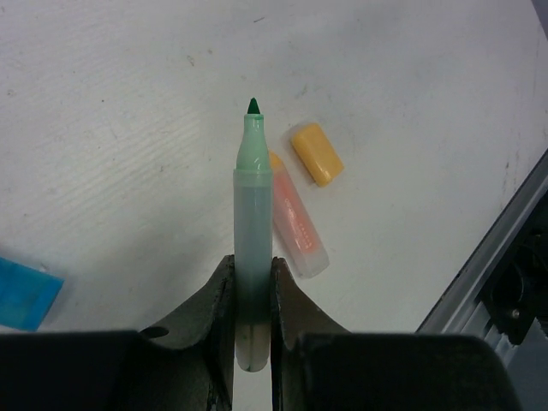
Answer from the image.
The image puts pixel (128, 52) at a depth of 19.1 cm.
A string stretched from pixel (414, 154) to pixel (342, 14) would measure 13.4 cm.
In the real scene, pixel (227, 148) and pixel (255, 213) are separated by 10.1 cm, point to point.
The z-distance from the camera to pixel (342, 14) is 27.1 cm.
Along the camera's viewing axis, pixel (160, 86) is 19.8 cm out.
